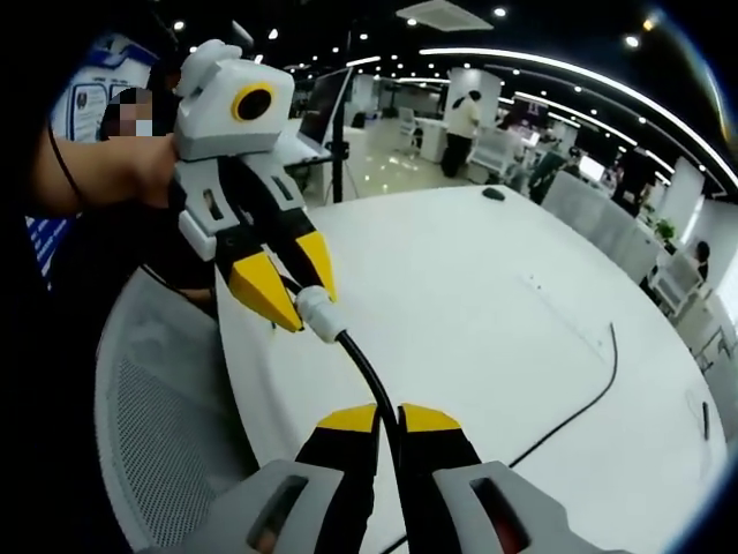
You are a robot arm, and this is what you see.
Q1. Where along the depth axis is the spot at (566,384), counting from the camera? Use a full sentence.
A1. From the lens, the spot at (566,384) is about 29.7 centimeters away.

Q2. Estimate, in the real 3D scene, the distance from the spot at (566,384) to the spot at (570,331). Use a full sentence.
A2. The vector from the spot at (566,384) to the spot at (570,331) has a length of 13.5 centimeters.

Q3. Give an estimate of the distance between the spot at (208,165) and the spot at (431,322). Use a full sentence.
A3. From the spot at (208,165) to the spot at (431,322) it is 35.6 centimeters.

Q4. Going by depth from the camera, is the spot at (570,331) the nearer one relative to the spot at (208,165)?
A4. No.

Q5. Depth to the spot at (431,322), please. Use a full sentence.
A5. The distance between the camera and the spot at (431,322) comes out to 38.1 centimeters.

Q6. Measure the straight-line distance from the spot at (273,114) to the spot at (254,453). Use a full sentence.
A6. The vector from the spot at (273,114) to the spot at (254,453) has a length of 33.2 centimeters.

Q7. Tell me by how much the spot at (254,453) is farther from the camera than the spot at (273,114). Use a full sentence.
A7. The extra depth of the spot at (254,453) over the spot at (273,114) is 8.5 centimeters.

